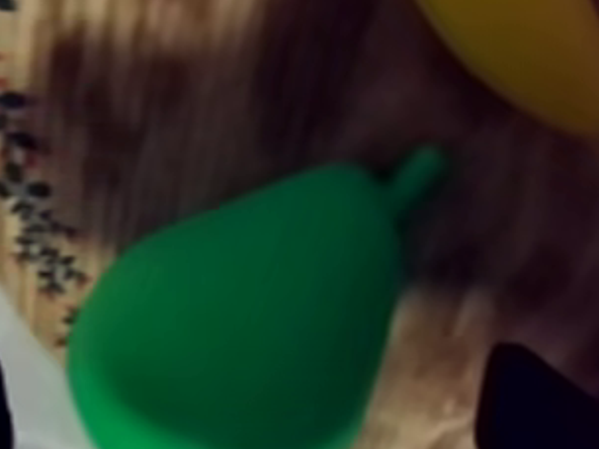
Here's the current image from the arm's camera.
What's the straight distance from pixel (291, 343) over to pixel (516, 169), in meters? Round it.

Straight line: 0.06 meters.

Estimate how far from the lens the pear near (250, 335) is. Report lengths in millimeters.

139 millimeters.

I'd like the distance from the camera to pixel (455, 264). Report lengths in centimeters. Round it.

The depth is 18 centimeters.

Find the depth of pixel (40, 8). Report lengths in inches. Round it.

Close to 7 inches.

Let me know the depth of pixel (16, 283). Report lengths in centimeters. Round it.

About 21 centimeters from the camera.

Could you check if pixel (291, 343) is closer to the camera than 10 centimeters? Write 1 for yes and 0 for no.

0

